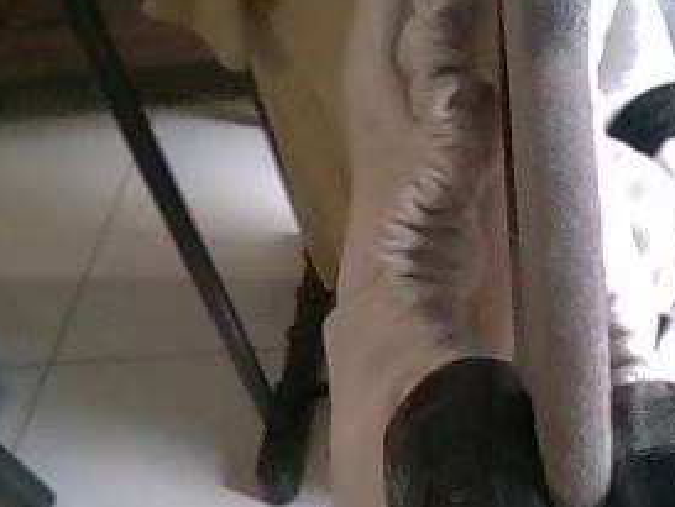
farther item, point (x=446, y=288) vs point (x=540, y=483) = point (x=446, y=288)
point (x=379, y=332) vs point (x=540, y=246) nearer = point (x=540, y=246)
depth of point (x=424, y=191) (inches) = 4.5
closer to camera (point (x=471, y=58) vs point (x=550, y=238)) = point (x=550, y=238)
